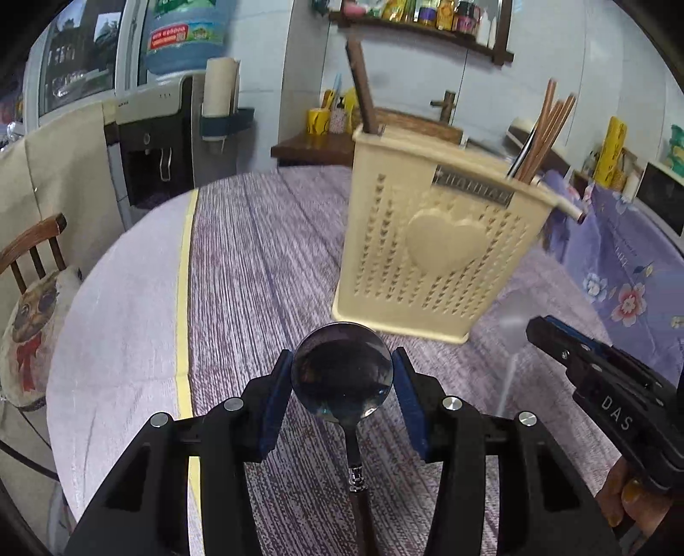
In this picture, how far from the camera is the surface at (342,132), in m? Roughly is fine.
around 0.91m

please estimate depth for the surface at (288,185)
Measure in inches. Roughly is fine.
around 17in

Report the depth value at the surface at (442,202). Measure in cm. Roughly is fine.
around 14cm

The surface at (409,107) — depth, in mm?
around 888mm

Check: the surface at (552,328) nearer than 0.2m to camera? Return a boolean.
true

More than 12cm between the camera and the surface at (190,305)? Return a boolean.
true

